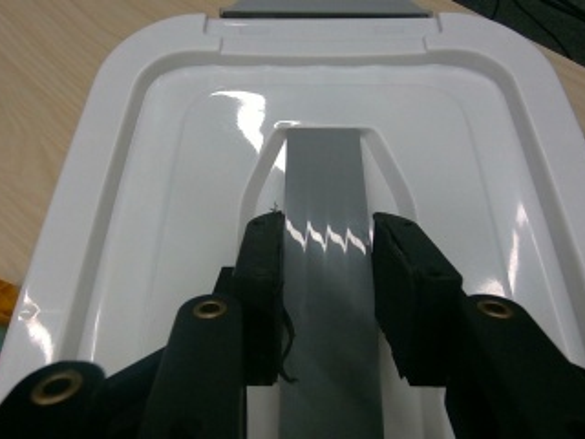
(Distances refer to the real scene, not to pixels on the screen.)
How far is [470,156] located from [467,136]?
0.036 feet

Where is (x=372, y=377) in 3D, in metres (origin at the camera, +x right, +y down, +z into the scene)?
(0.020, 0.039, 0.098)

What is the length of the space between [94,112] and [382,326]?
159mm

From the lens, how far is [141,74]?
191 millimetres

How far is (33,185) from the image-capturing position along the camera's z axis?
279 mm

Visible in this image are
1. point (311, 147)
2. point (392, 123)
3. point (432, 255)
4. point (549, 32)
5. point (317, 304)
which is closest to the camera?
point (432, 255)

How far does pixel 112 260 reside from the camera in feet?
0.543

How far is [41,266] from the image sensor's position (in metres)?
0.146

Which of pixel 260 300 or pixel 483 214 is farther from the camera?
pixel 483 214

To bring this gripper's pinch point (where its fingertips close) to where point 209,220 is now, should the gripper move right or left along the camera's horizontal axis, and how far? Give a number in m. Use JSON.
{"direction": "left", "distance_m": 0.045}

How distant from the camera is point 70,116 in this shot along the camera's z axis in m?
0.306

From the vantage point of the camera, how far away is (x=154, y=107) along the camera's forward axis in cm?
19.4

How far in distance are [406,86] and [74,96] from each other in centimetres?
26.2

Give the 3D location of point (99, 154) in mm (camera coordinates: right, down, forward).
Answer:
(-84, -28, 173)

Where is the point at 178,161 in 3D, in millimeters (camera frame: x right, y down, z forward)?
(-53, -27, 183)

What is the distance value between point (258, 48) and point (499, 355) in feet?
0.588

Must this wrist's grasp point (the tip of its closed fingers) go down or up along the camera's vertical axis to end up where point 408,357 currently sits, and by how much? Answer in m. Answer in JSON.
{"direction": "down", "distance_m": 0.023}

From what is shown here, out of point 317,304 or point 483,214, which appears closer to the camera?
point 317,304

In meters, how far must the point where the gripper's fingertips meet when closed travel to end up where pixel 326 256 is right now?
0.012

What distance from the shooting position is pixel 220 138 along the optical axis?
187 mm

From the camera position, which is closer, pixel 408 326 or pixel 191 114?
pixel 408 326

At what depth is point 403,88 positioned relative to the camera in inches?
7.68

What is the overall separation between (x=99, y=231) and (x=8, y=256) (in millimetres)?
140

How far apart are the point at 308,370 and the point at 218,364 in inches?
1.71

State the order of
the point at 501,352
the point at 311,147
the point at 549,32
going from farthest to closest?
the point at 549,32, the point at 311,147, the point at 501,352

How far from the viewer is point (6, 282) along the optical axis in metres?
0.241

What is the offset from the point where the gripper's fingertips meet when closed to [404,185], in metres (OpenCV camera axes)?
(0.040, -0.021, 0.061)
